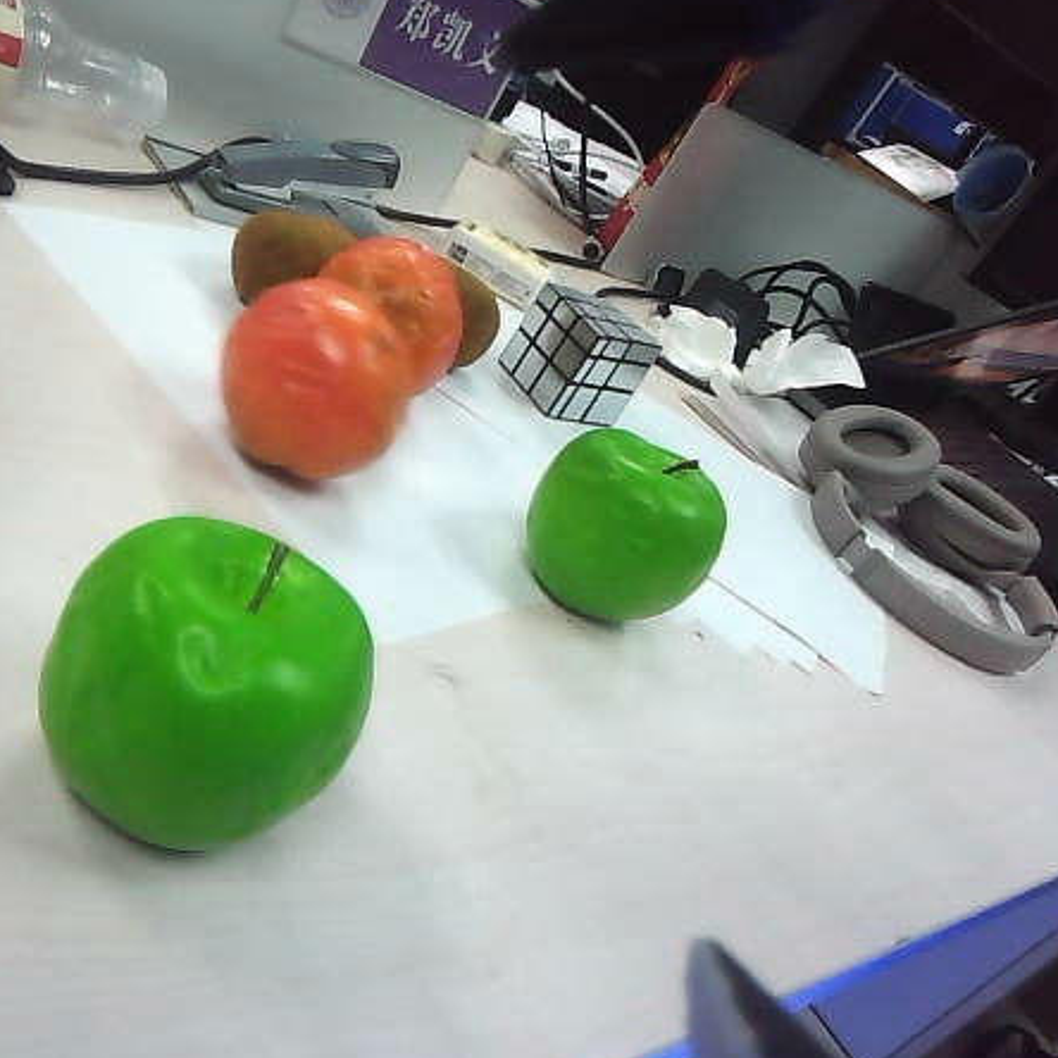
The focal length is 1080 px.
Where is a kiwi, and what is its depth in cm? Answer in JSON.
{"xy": [279, 246], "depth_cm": 53.6}
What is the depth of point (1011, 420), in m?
1.25
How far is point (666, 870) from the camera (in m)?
0.36
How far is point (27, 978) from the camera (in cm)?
23.1
